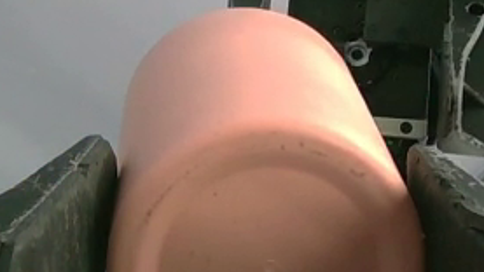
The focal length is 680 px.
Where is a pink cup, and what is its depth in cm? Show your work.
Location: (264, 258)
Edges: (119, 200), (420, 230)
Size in the image = sqrt((420 - 119)**2 + (230 - 200)**2) = 302 px
Real size ~ 5.4 cm
Distance = focal length * real size / size in the image = 680 * 5.4 / 302 = 12.2 cm
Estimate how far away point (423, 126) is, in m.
0.329
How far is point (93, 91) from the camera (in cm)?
81.2
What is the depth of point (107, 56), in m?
0.793
